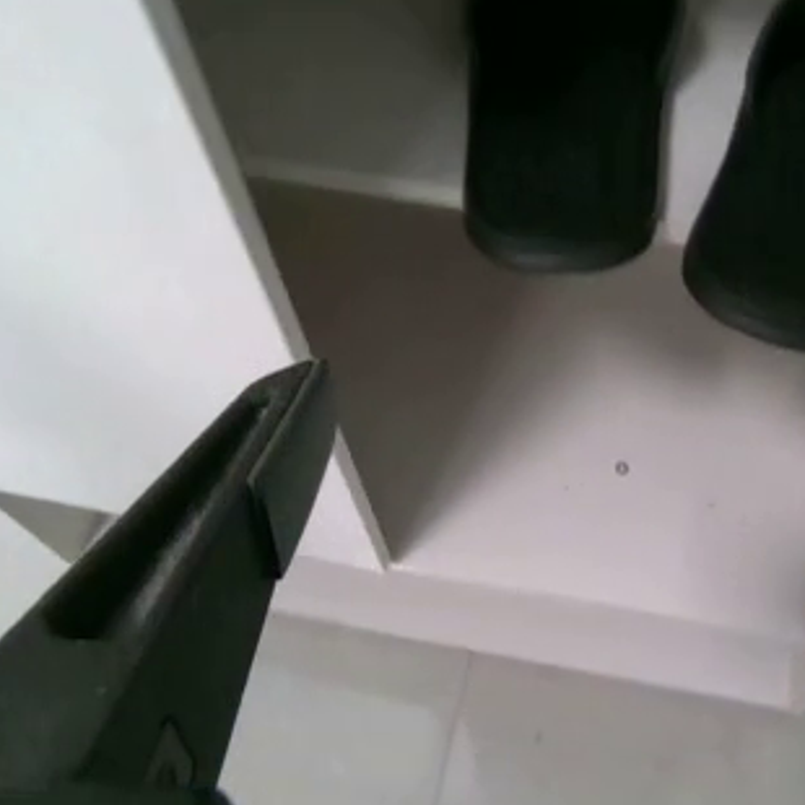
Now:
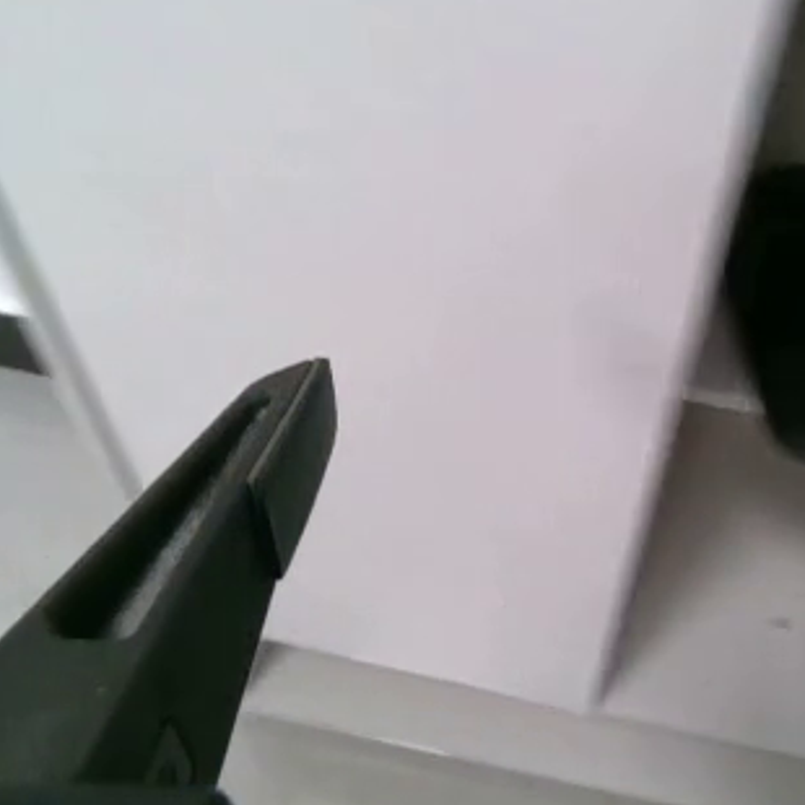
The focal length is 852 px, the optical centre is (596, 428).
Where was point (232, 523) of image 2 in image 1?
on the gripper
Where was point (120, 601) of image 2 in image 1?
on the gripper
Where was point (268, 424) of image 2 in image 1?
on the gripper
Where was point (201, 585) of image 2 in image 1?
on the gripper
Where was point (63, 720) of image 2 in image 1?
on the gripper
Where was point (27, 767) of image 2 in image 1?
on the gripper
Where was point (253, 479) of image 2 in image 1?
on the gripper
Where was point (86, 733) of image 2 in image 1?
on the gripper
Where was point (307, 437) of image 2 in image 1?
on the gripper
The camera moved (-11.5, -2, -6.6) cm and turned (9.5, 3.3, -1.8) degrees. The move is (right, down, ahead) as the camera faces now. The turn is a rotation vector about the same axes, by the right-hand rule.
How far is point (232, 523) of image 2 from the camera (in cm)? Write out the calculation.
Match in image 1: it moves with the camera, so can't triangulate
Estimated depth: about 9.2 cm
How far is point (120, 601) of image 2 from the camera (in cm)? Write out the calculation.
Match in image 1: it moves with the camera, so can't triangulate
Estimated depth: about 8.1 cm
